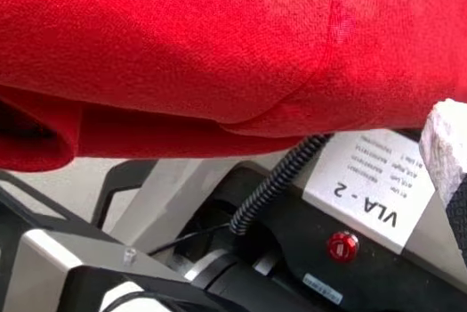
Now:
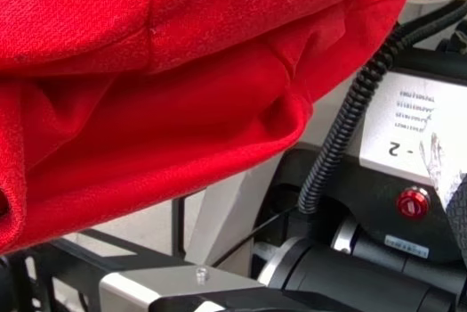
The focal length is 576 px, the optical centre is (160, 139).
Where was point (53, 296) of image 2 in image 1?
out of view
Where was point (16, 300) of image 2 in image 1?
out of view
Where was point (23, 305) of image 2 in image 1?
out of view
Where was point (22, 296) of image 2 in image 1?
out of view
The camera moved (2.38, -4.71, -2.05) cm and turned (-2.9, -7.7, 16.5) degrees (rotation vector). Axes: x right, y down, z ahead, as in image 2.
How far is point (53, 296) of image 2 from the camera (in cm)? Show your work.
Same point in image 1: out of view, so can't triangulate
Depth by eye ≈ 54.6 cm
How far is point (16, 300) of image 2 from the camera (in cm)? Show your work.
Same point in image 1: out of view, so can't triangulate
Depth by eye ≈ 55.0 cm
